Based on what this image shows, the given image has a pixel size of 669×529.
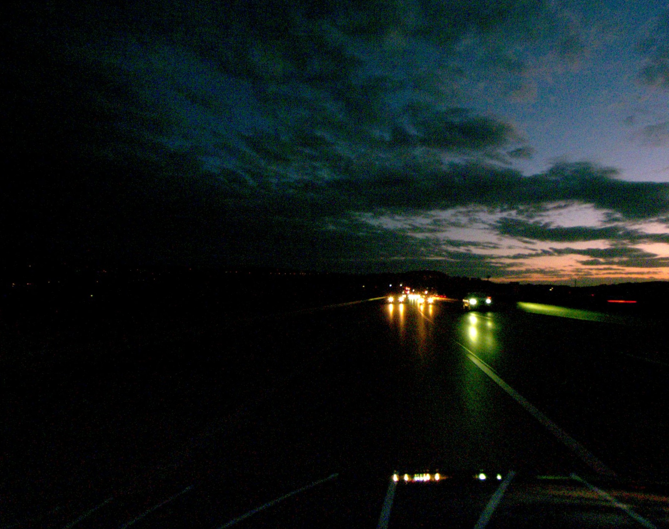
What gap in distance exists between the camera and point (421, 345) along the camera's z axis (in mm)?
10628

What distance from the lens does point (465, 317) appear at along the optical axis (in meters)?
21.2

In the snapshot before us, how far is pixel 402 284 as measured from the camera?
207ft

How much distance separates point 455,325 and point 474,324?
1051 millimetres

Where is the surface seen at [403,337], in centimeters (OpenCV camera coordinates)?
(267, 278, 1275)

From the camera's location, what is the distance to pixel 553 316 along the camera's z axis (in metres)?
19.3

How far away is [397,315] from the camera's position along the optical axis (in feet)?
85.5

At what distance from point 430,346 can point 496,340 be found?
8.30ft

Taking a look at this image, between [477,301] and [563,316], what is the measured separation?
12993 mm

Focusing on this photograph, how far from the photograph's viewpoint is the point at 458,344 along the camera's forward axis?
10383 millimetres

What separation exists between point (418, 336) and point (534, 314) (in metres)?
12.8

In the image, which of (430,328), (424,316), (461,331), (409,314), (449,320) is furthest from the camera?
(409,314)

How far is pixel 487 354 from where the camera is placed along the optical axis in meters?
8.35

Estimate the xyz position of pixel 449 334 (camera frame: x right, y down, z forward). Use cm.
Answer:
(457, 273, 1282)

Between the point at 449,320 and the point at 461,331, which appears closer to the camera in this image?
the point at 461,331

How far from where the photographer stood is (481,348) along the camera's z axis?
30.5 ft

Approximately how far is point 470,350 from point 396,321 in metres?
11.6

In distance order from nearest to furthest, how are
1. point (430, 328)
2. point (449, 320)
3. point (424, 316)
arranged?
point (430, 328) < point (449, 320) < point (424, 316)

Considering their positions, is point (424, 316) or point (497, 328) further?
point (424, 316)

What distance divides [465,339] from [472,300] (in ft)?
71.4

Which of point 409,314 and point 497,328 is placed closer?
point 497,328

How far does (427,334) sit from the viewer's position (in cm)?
1348

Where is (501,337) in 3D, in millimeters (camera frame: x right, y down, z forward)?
(5952, 2567, 11215)
